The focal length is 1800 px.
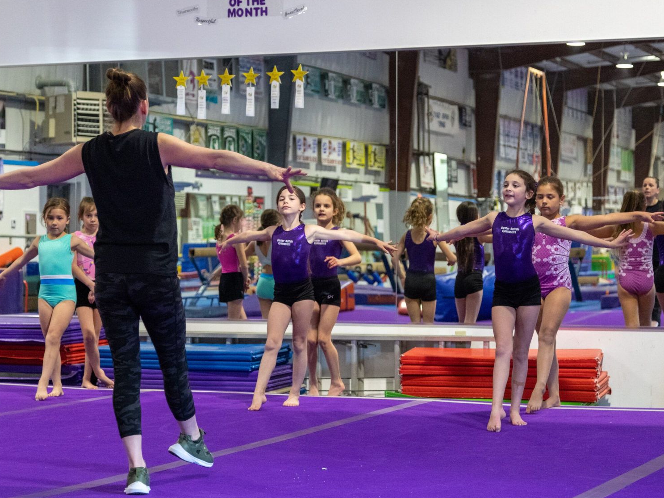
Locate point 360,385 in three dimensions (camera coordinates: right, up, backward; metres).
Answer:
(0.26, -1.25, -16.53)

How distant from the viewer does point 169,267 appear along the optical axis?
784 cm

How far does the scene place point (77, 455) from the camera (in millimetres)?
9274

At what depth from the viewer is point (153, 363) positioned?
15623 mm

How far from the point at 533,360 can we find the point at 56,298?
364 centimetres

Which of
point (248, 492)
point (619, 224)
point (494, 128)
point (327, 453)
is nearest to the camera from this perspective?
point (248, 492)

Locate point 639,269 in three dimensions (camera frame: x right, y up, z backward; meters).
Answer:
(2.56, -0.17, -15.00)

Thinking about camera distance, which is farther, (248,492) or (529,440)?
(529,440)

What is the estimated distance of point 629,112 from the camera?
50.0 ft

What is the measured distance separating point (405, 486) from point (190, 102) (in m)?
9.52

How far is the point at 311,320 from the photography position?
14.1 meters

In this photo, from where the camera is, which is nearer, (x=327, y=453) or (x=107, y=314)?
(x=107, y=314)

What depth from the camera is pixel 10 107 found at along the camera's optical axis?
17727 mm

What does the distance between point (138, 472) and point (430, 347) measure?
7.88 meters

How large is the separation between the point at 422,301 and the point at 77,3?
14.3 ft

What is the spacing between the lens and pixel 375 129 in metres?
16.5

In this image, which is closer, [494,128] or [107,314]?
[107,314]

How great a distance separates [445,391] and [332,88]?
3.57 m

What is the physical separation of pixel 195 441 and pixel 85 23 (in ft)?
30.6

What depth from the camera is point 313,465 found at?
8787 mm

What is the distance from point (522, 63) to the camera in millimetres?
15407

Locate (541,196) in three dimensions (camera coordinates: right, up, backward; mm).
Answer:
(1469, 369, -12613)

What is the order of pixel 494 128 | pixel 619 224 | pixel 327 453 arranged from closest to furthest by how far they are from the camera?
1. pixel 327 453
2. pixel 619 224
3. pixel 494 128
